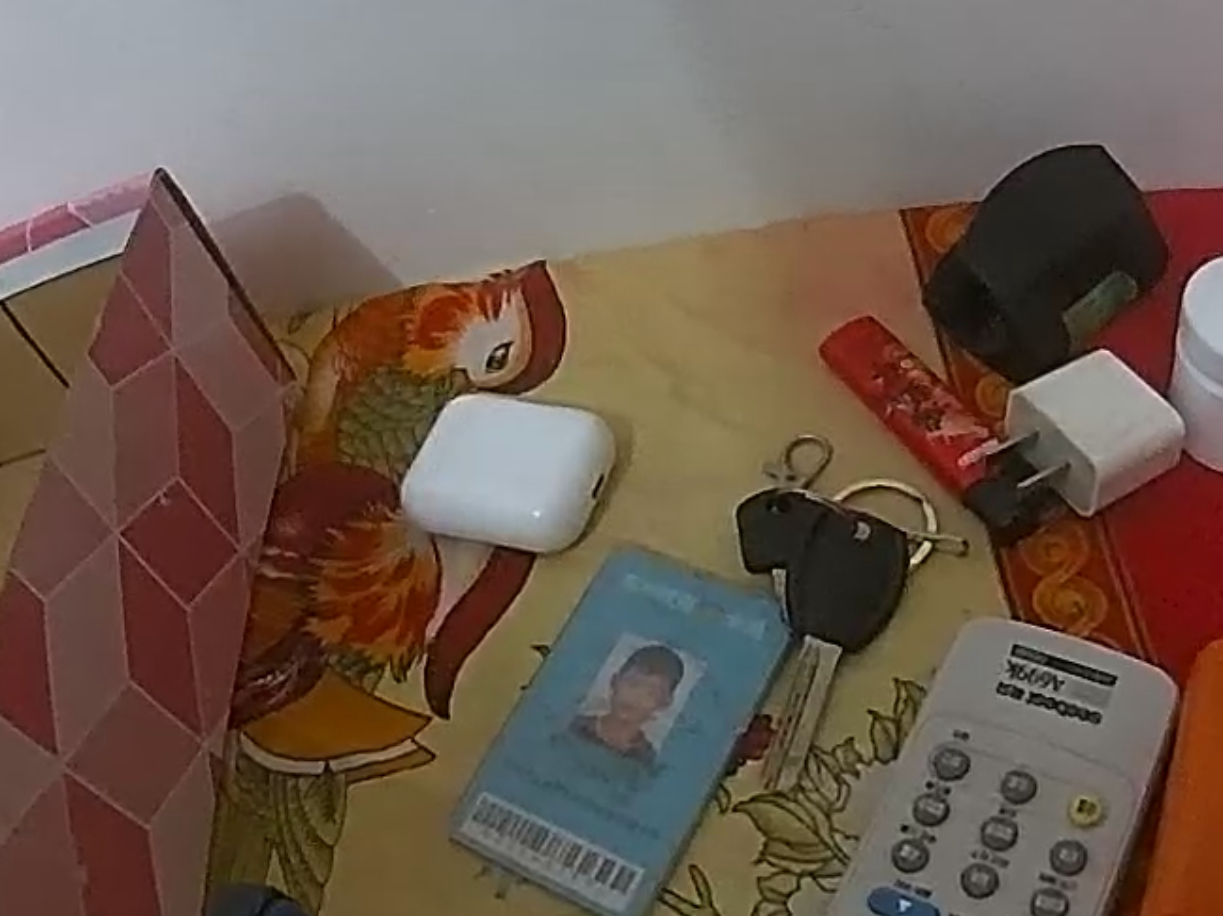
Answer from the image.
Which arrow key, left or right, moves a cursor on this image from the ID card at <613, 758> toward the white charger? Return JSON. -> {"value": "right"}
If this camera image were flipped horizontally twice, which side of the red lighter would the ID card at <613, 758> be on: left or right? Return JSON. -> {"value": "left"}
If you were aiming the camera, would you swing it left or right to put the red lighter dead centre? Return JSON. -> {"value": "right"}
